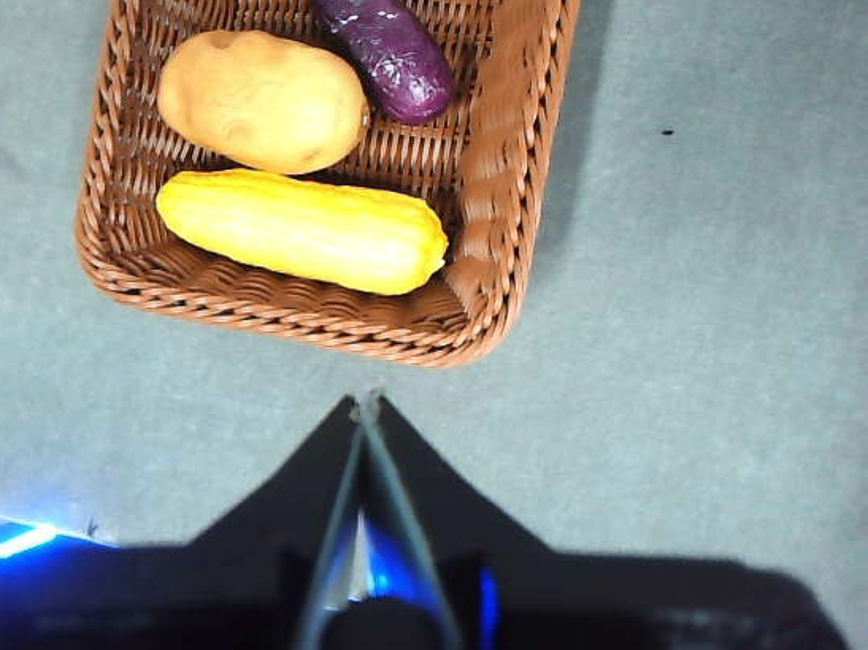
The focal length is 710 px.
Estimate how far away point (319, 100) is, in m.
0.290
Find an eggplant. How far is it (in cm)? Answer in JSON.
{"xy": [359, 3], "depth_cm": 30.5}
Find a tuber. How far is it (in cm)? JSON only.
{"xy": [262, 100], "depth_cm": 29.1}
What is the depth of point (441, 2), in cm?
34.8
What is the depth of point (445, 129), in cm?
34.7
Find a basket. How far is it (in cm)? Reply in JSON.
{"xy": [506, 156], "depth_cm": 29.8}
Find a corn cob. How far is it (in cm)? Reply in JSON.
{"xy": [303, 230], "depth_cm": 30.6}
